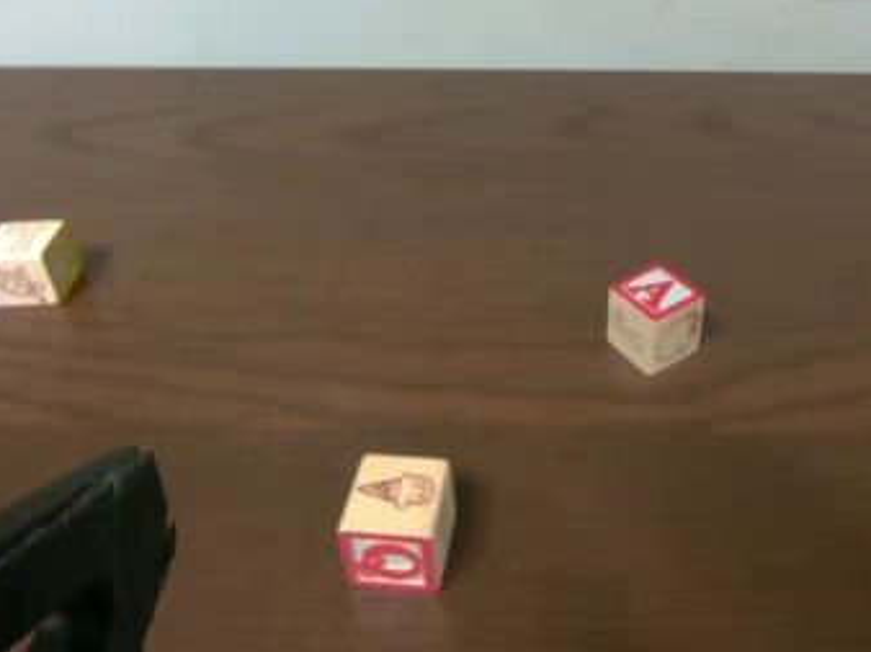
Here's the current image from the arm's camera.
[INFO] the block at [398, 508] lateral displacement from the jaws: 51 mm to the left
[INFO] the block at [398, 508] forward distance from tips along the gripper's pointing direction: 125 mm
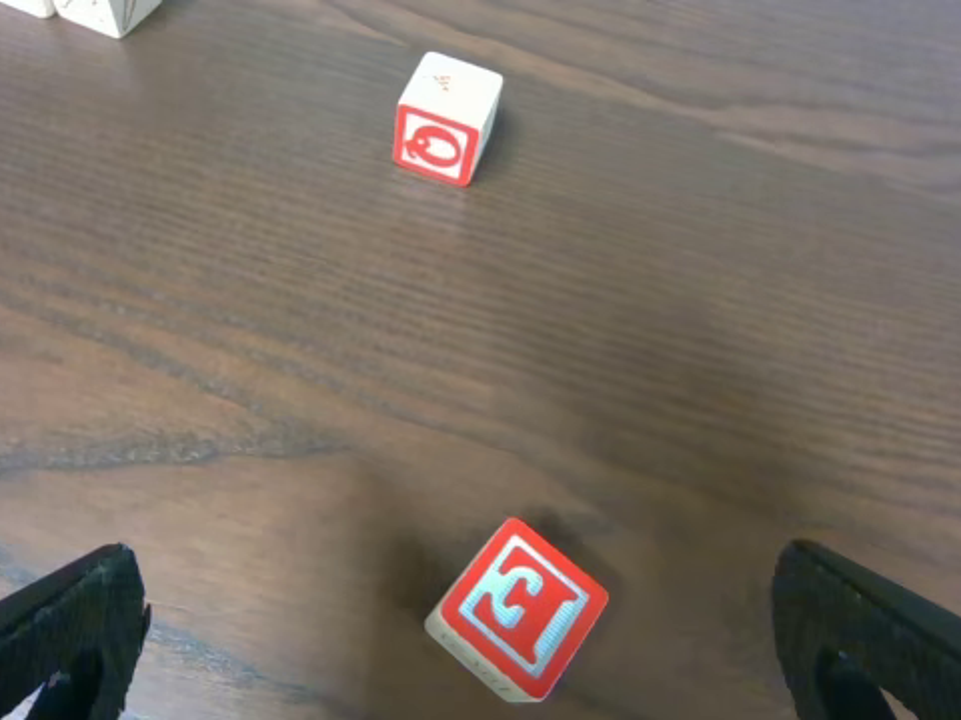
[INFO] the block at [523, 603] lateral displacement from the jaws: 17 mm to the right
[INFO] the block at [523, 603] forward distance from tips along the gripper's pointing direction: 41 mm
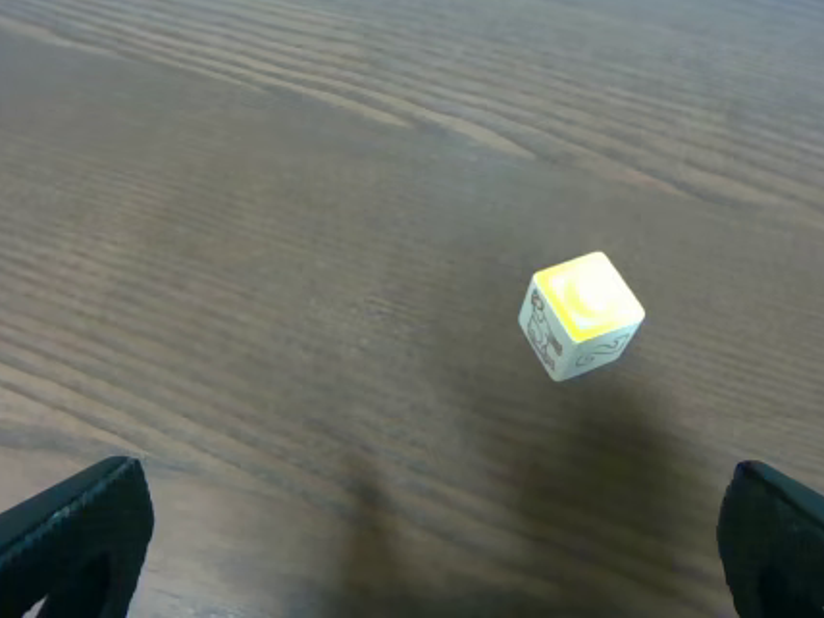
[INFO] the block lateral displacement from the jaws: 51 mm to the right
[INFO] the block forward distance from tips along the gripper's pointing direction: 110 mm
